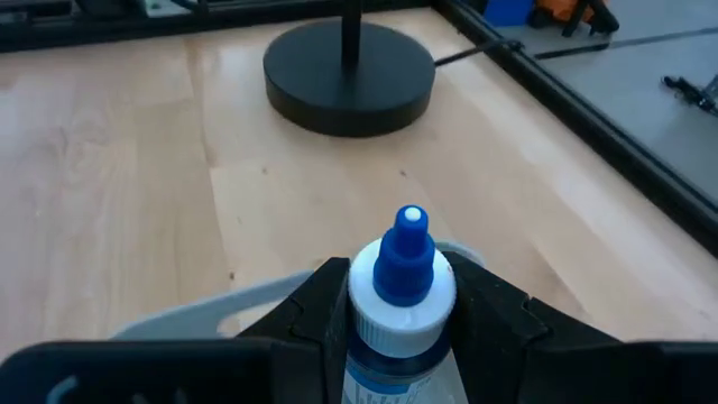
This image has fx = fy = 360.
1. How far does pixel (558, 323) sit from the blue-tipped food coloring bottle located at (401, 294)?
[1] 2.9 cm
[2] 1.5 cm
1
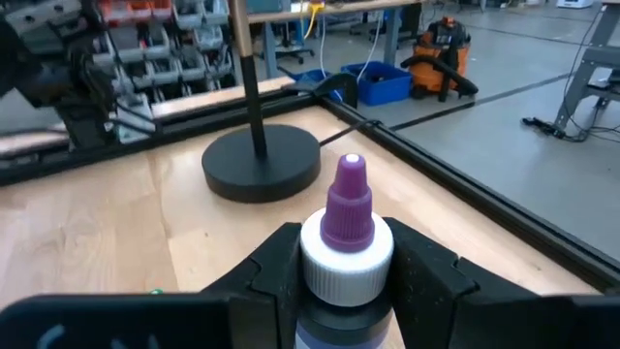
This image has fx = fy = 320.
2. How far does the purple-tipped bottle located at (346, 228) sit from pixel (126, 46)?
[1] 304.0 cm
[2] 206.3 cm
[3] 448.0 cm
2
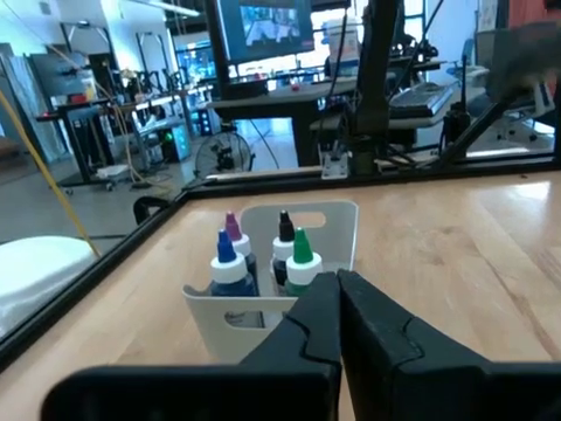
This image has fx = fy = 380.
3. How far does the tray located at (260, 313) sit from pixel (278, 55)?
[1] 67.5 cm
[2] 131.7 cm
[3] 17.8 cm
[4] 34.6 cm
2
